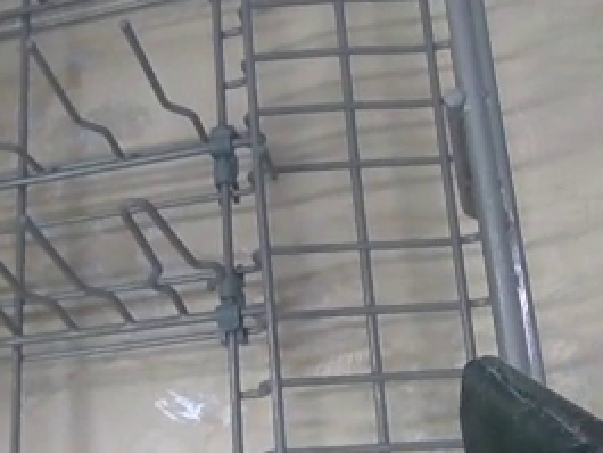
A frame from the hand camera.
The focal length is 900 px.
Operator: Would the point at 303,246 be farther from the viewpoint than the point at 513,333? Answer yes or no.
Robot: yes
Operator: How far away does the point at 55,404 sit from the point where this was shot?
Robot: 44.4 cm
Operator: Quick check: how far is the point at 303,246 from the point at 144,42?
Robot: 15.7 cm
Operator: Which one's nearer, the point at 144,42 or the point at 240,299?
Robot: the point at 240,299
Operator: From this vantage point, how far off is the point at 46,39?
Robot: 51.9 cm
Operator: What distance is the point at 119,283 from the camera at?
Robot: 45.8 cm
